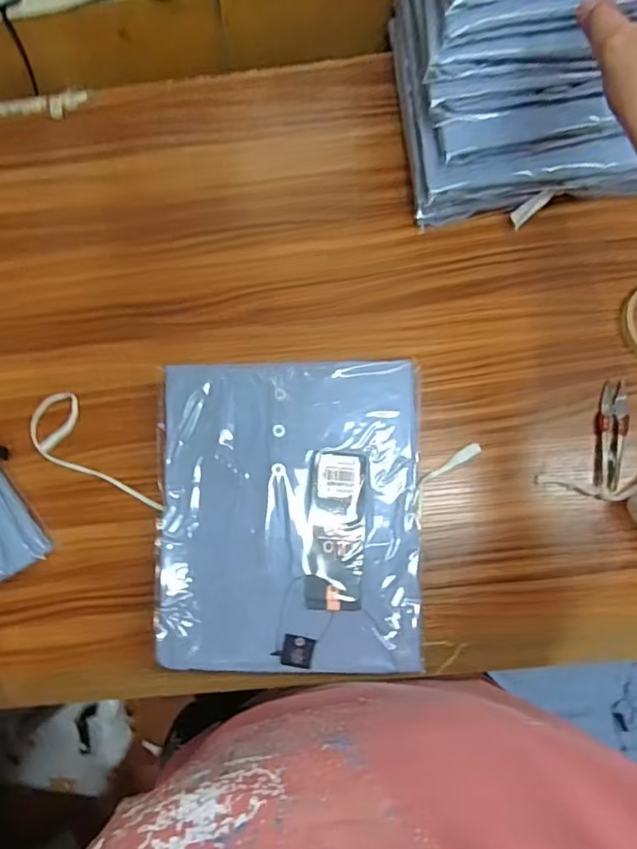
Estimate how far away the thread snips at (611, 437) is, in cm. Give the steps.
Opposite edges: (611, 381), (609, 494)
Physical span: about 10.4 cm
Apparent span = sqrt((611 - 609)^2 + (494 - 381)^2) = 113 px
Focal length: about 570 px
Distance from the camera = focal length * physical span / apparent span = 570 * 10.4 / 113 = 52.5 cm
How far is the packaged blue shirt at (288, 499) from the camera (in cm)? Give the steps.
Opposite edges: (282, 363), (282, 674)
Physical span: about 25.6 cm
Apparent span = 674 - 363 = 311 px
Distance from the camera = focal length * physical span / apparent span = 570 * 25.6 / 311 = 46.9 cm
